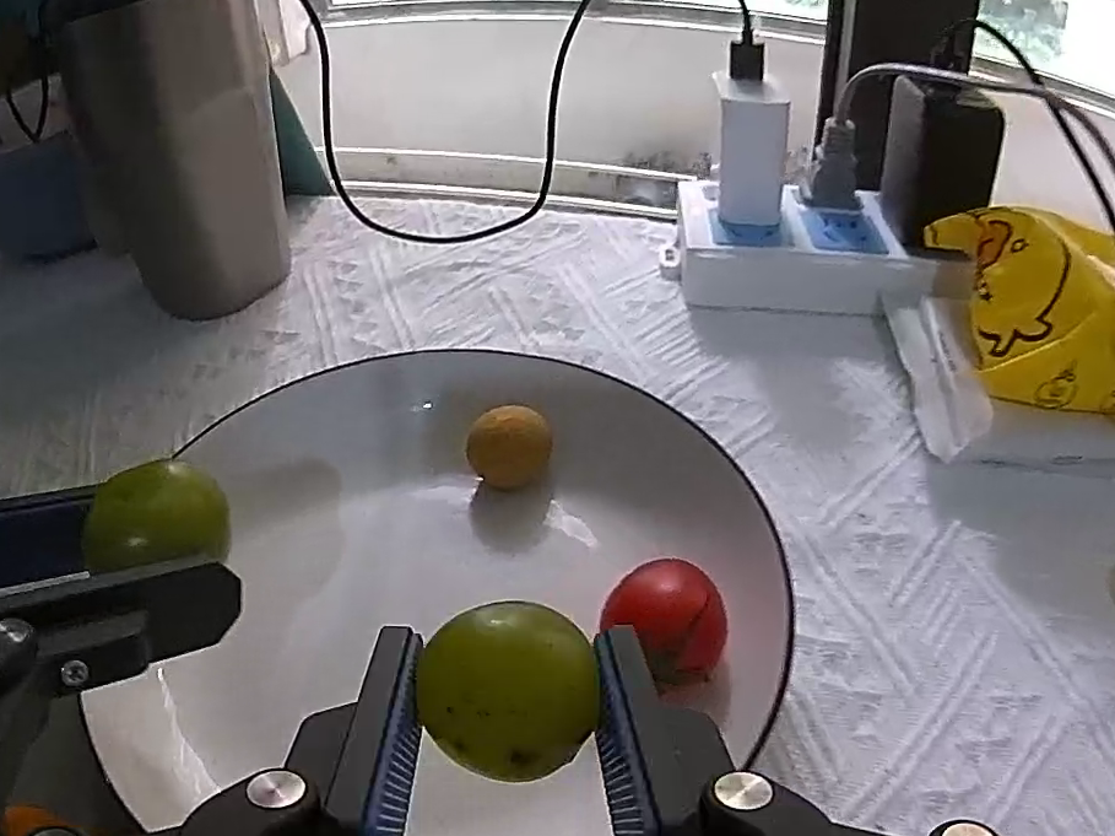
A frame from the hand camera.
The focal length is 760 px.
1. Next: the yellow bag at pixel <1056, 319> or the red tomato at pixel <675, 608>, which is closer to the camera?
The red tomato is nearer.
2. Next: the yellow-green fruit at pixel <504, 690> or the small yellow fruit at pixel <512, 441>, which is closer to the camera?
The yellow-green fruit is nearer.
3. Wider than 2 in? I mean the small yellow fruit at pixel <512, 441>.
No.
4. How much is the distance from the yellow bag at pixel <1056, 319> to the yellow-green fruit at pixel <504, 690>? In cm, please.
It's about 21.3 cm.
